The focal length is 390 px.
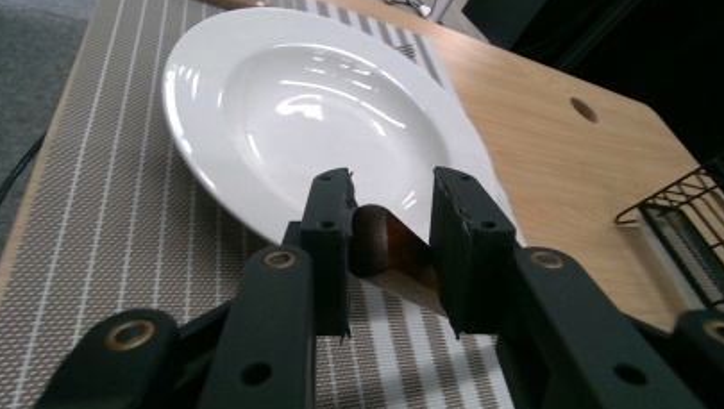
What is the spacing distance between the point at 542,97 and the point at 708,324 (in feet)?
1.597

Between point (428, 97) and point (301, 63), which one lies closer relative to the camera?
point (301, 63)

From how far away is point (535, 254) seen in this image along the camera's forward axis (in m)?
0.078

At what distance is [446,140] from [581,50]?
5.189 feet

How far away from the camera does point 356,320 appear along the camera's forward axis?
201 mm

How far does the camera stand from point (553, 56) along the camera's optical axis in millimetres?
1738

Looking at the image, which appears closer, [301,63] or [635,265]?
[301,63]

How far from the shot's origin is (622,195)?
0.423m

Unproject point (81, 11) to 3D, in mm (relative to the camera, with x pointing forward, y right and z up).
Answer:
(1150, -827, 569)

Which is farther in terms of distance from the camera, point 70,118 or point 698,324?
point 70,118

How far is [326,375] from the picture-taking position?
0.178 metres

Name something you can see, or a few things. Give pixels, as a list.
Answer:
- brown handle (390,249)

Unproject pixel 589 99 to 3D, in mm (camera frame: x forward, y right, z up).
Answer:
(565, 334, 155)

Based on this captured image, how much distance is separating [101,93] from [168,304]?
0.424 ft

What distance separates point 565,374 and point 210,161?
164 millimetres

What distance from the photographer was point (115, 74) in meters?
0.226

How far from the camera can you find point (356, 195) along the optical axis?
0.243 metres

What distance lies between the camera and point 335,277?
84 mm
